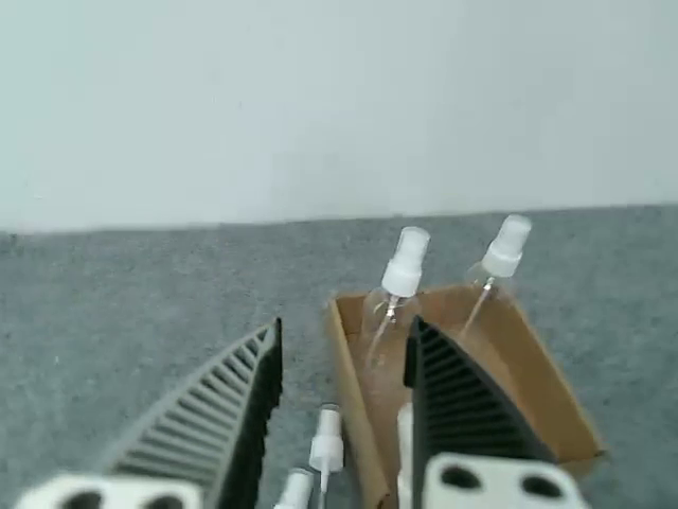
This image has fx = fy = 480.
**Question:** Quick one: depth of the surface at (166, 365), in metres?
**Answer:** approx. 0.361 metres

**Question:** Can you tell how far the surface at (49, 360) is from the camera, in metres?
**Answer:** approx. 0.358 metres

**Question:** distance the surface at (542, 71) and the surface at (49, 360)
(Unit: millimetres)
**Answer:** approx. 486 millimetres

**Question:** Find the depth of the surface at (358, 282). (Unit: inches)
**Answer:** approx. 17.2 inches

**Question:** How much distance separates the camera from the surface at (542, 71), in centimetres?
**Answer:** approx. 44.9 centimetres

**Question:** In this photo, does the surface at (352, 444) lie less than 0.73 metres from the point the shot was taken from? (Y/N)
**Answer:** Y

